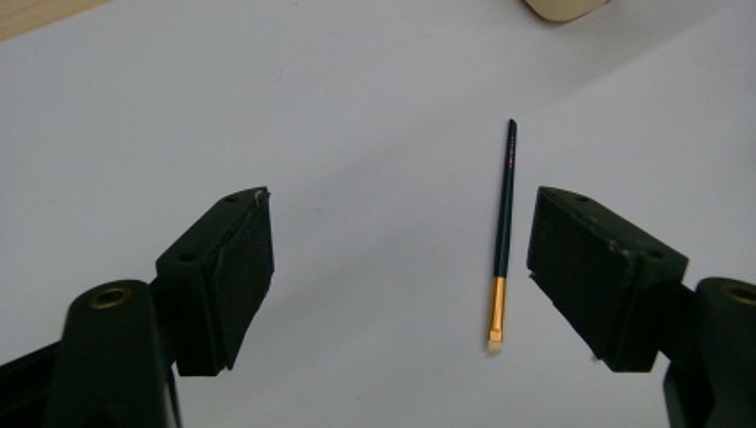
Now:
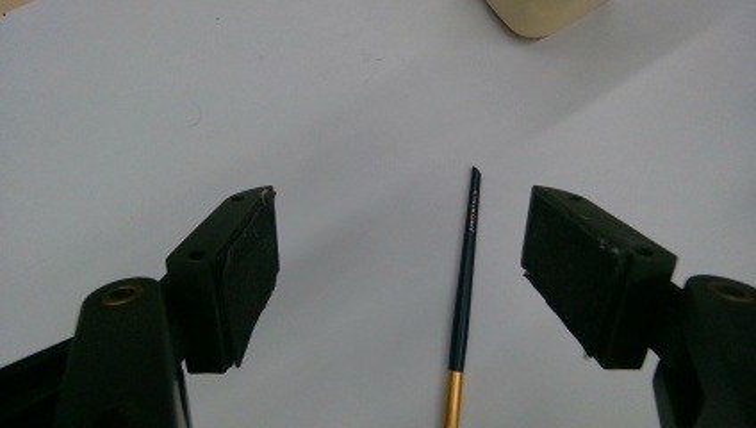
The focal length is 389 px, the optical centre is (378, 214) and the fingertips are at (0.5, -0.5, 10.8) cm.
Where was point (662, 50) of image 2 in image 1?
[667, 37]
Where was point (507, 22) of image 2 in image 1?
[535, 8]
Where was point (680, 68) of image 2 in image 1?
[683, 51]
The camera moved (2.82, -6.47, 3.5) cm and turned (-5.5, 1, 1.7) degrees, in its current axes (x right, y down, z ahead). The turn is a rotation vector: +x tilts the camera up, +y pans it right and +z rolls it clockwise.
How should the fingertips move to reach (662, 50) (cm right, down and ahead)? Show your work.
Same point in image 1: (667, 37)
Lens distortion: small
Corrected for the turn = (667, 37) rotated by (5.5, -1, -1.7) degrees = (665, -17)
Shift in y = -17 − 50 = -67 px
Pixels from centre = -17 − 214 = -231 px
Depth = (focal length × move down − pixels from centre × move ahead) / shift = (389 × (-6.47) − (-231) × 3.5) / (-67) = (-2516.83 − (-808.5)) / (-67) = -1708.33 / (-67) = 25.5 cm
Right of the camera ≈ 18.9 cm
Down from the camera ≈ -10.9 cm
From the fingertips = (right, down, depth) − fingertips = (18.9, -10.9, 25.5) − (0.5, -0.5, 10.8) = (18.4, -10.4, 14.7) cm
Is that point where the fingertips would close? no
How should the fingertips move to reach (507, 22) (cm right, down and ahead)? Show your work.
Same point in image 1: (535, 8)
Lens distortion: small
Corrected for the turn = (535, 8) rotated by (5.5, -1, -1.7) degrees = (529, -46)
Shift in y = -46 − 22 = -68 px
Pixels from centre = -46 − 214 = -260 px
Depth = (focal length × move down − pixels from centre × move ahead) / shift = (389 × (-6.47) − (-260) × 3.5) / (-68) = (-2516.83 − (-910)) / (-68) = -1606.83 / (-68) = 23.6 cm
Right of the camera = (x − centre x) × depth / focal length = (507 − 378) × 23.6 / 389 = 7.8 cm
Down from the camera = (y − centre y) × depth / focal length = (22 − 214) × 23.6 / 389 = -11.6 cm
From the fingertips = (right, down, depth) − fingertips = (7.8, -11.6, 23.6) − (0.5, -0.5, 10.8) = (7.3, -11.1, 12.8) cm
Is that point where the fingertips would close? no
